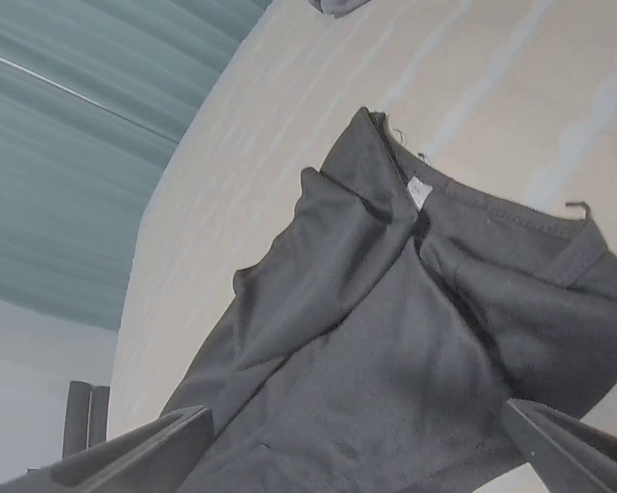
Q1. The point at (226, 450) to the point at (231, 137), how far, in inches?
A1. 19.8 in

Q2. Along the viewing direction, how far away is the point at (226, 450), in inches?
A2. 9.2 in

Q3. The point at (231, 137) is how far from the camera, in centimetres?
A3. 56.9 cm

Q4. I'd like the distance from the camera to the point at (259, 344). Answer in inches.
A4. 8.9 in

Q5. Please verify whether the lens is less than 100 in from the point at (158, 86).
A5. Yes

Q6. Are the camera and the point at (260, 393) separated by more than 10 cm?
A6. Yes

